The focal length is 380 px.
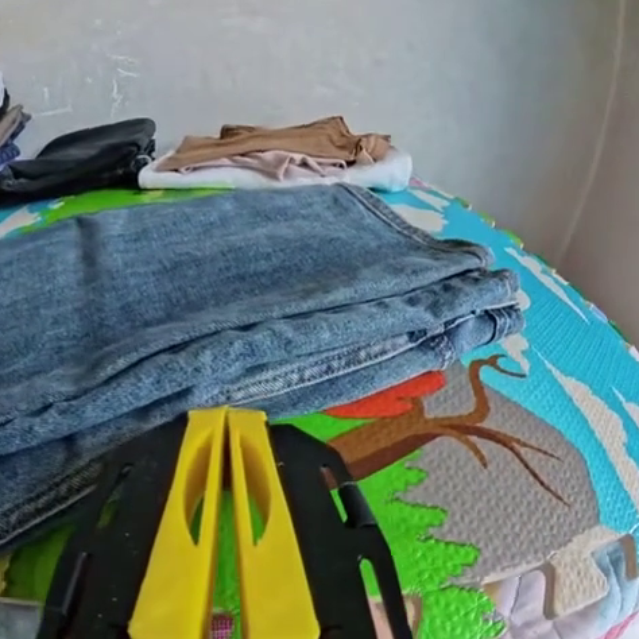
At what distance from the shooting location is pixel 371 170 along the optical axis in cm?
78.3

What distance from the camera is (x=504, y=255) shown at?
59.7 cm

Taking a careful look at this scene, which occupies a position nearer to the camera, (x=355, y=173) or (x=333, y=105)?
(x=355, y=173)

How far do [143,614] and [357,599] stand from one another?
4.0 cm

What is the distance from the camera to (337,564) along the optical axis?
6.5 centimetres

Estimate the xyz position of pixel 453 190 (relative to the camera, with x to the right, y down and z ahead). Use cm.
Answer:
(52.4, -50.4, 144.9)

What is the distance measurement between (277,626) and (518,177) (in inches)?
70.84

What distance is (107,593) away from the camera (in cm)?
4.8

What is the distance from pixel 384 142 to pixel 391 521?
78.6 centimetres

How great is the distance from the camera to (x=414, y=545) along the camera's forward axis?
0.182 m

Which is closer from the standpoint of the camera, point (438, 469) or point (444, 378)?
point (438, 469)

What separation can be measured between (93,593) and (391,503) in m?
0.184

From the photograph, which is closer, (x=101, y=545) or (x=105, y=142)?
(x=101, y=545)

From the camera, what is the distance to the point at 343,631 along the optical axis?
51mm

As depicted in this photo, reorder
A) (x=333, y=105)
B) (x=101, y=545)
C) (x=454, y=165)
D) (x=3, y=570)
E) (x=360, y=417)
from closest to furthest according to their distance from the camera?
1. (x=101, y=545)
2. (x=3, y=570)
3. (x=360, y=417)
4. (x=333, y=105)
5. (x=454, y=165)

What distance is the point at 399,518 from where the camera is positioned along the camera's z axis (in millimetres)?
194

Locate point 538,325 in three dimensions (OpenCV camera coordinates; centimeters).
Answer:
(25.5, -0.5, 42.0)

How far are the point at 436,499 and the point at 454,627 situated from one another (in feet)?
0.248

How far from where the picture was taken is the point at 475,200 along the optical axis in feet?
4.929

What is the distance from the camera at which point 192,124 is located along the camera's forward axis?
1035mm

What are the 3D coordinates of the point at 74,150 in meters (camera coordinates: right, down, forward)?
(-0.514, -0.418, 0.721)

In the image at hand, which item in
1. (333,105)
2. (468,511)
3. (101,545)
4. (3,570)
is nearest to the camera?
(101,545)

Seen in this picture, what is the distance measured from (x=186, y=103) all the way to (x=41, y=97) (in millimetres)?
429
